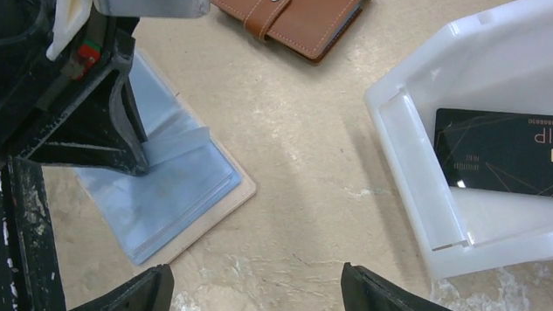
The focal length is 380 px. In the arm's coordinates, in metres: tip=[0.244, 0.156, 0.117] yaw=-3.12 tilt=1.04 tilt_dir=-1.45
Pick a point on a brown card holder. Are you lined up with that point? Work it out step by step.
Brown card holder: pixel (297, 10)
Where the gripper would land if lowered vertically: (285, 265)
Gap right in the picture ≈ 0.012 m
Gap up in the picture ≈ 0.181 m
Picture right, in the arm's axes = (cos(yaw), sin(yaw)) = (cos(-3.12), sin(-3.12)) = (-1.000, -0.022)
Picture up, in the arm's axes = (-sin(yaw), cos(yaw)) = (0.022, -1.000)
Move = gap right · picture right + gap up · picture up = 0.012 · (-1.000, -0.022) + 0.181 · (0.022, -1.000) = (-0.008, -0.181) m
Target = tip + move = (0.244, 0.156) + (-0.008, -0.181) = (0.236, -0.025) m
Length of the move = √((-0.008)² + (-0.181)²) = 0.181 m
Lined up (within 0.02 m)? 0.181 ≥ 0.02, so no
